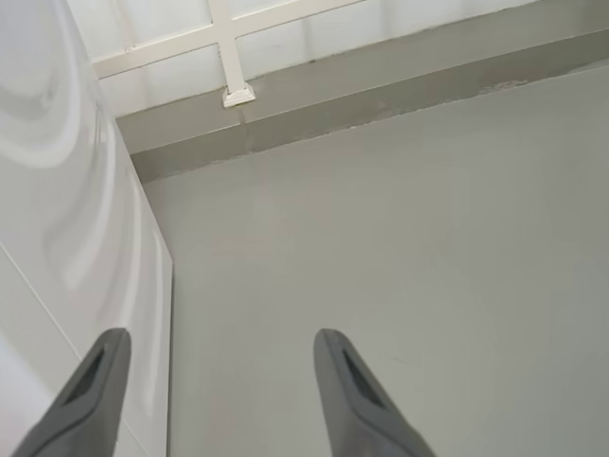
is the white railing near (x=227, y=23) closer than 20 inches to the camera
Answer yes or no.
no

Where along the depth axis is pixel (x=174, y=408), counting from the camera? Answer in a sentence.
Pixel (x=174, y=408) is at a depth of 54.6 centimeters.

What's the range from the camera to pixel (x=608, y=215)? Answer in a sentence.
The estimated depth of pixel (x=608, y=215) from the camera is 70.4 centimeters.

